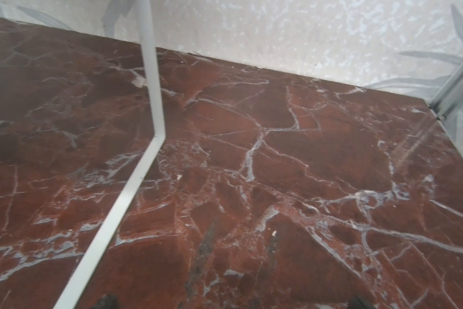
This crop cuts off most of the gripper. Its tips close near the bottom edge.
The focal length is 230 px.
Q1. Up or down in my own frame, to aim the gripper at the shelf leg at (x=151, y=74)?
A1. Up.

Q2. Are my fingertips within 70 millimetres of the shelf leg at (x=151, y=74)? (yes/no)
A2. No.

